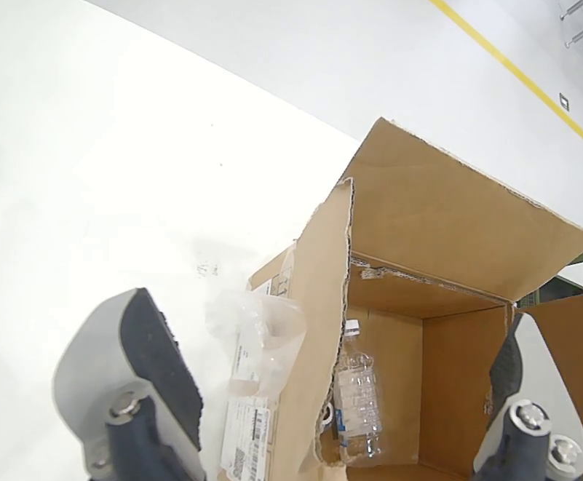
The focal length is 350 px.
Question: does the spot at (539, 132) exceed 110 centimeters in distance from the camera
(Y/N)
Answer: Y

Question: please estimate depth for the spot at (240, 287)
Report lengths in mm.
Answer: ~442 millimeters

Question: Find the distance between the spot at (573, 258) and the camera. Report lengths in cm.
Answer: ~34.4 centimeters

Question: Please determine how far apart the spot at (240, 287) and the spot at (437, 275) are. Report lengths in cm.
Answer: ~23.6 centimeters

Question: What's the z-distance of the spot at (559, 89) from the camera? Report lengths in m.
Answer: ~2.504 meters

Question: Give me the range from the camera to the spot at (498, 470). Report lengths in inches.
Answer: ~2.4 inches

